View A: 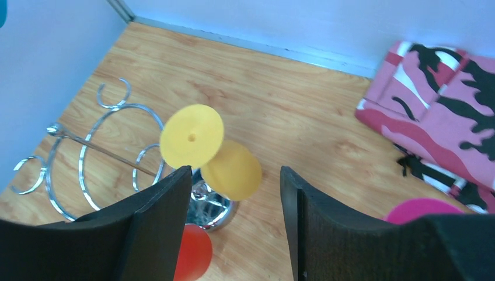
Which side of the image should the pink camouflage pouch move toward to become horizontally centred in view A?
left

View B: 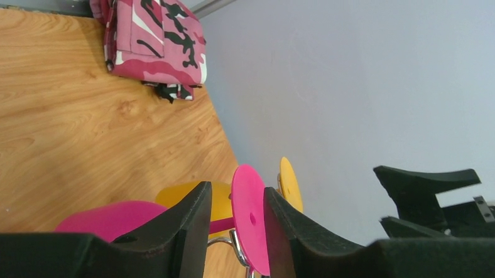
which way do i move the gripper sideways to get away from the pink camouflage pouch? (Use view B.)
right

